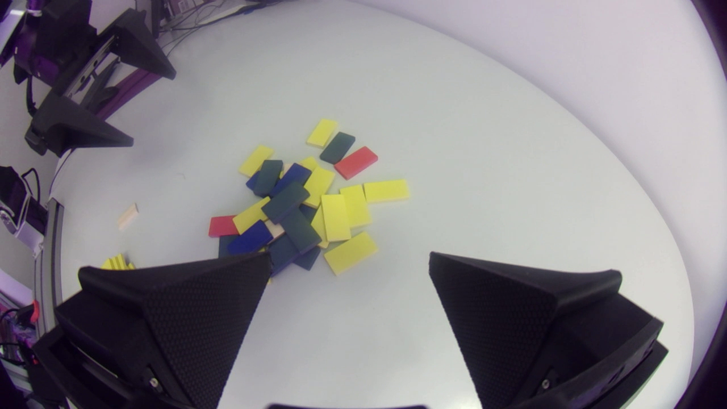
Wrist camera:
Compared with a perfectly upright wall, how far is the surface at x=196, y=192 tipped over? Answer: 90 degrees
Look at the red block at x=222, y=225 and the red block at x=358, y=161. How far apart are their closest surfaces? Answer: 11 centimetres
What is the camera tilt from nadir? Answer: 30 degrees
